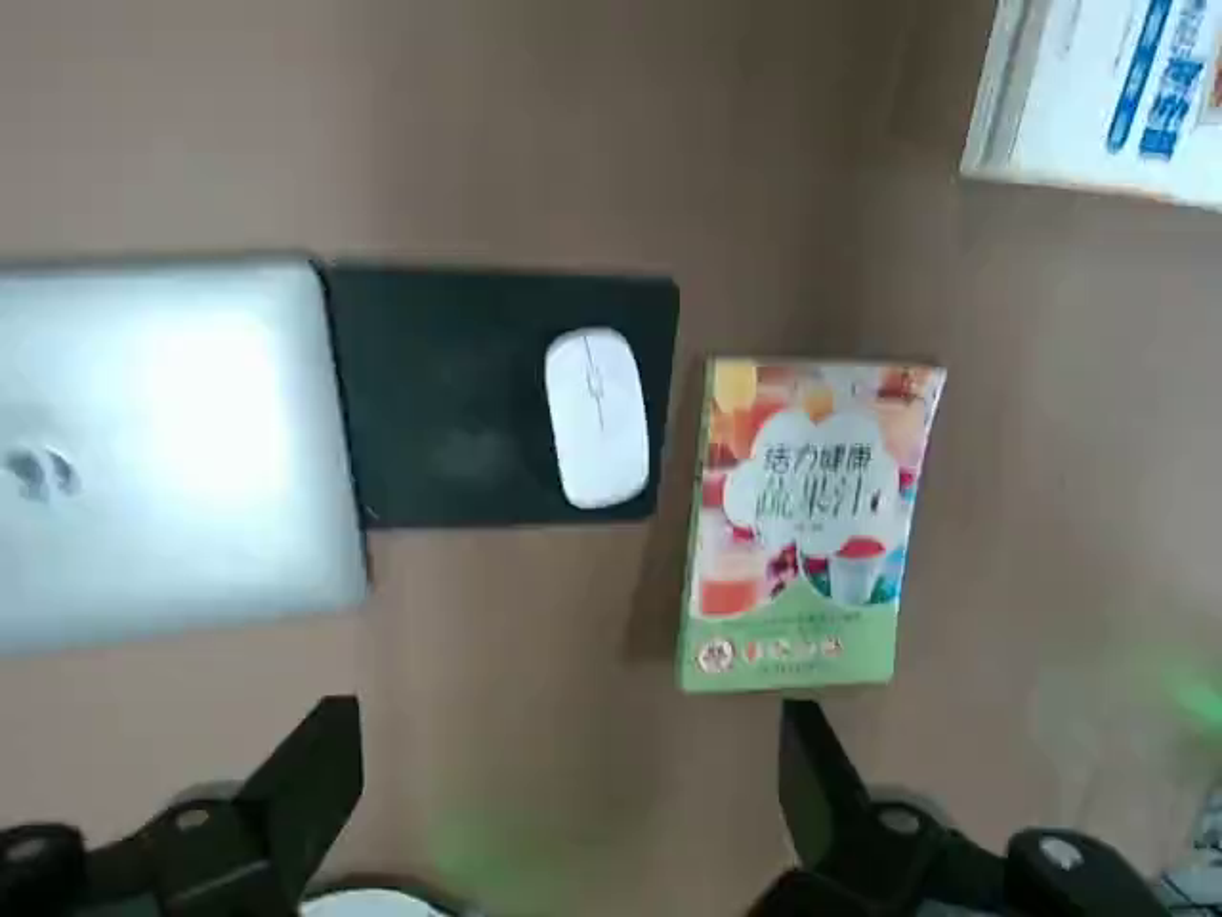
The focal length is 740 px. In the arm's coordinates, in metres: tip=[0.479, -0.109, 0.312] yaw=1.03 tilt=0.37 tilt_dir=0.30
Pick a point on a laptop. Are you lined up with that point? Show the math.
Laptop: at (176, 478)
Where the gripper would land: (459, 371)
Error right in the picture ≈ -0.160 m
Error up in the picture ≈ -0.047 m
Picture right, in the arm's axes = (cos(yaw), sin(yaw)) = (cos(1.03), sin(1.03)) = (0.515, 0.857)
Picture up, in the arm's axes = (-sin(yaw), cos(yaw)) = (-0.857, 0.515)
Move = error right × picture right + error up × picture up = -0.160 × (0.515, 0.857) + (-0.047) × (-0.857, 0.515) = (-0.042, -0.161) m
Goal = tip + move = (0.479, -0.109) + (-0.042, -0.161) = (0.437, -0.270) m
Length of the move = √((-0.042)² + (-0.161)²) = 0.166 m
Lined up (within 0.02 m)? 0.166 ≥ 0.02, so no
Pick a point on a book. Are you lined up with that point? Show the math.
Book: at (812, 447)
Where the gripper would land: (459, 371)
Error right in the picture ≈ 0.233 m
Error up in the picture ≈ -0.069 m
Picture right, in the arm's axes = (cos(yaw), sin(yaw)) = (cos(1.03), sin(1.03)) = (0.515, 0.857)
Picture up, in the arm's axes = (-sin(yaw), cos(yaw)) = (-0.857, 0.515)
Move = error right × picture right + error up × picture up = 0.233 × (0.515, 0.857) + (-0.069) × (-0.857, 0.515) = (0.179, 0.164) m
Goal = tip + move = (0.479, -0.109) + (0.179, 0.164) = (0.658, 0.055) m
Length of the move = √(0.179² + 0.164²) = 0.243 m
Lined up (within 0.02 m)? 0.243 ≥ 0.02, so no
